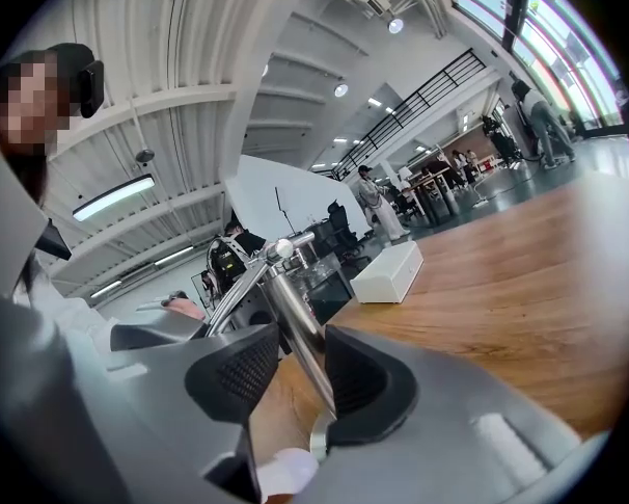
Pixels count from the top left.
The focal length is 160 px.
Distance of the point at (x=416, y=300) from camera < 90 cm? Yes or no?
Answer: yes
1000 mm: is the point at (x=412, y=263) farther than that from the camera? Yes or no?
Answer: no
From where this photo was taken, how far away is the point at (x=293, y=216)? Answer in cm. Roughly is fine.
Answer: 329 cm
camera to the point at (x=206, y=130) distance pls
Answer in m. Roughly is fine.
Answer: 1.42 m
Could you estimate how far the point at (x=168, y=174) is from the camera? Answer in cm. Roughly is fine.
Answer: 163 cm
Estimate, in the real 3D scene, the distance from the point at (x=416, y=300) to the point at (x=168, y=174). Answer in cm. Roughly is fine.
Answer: 300 cm
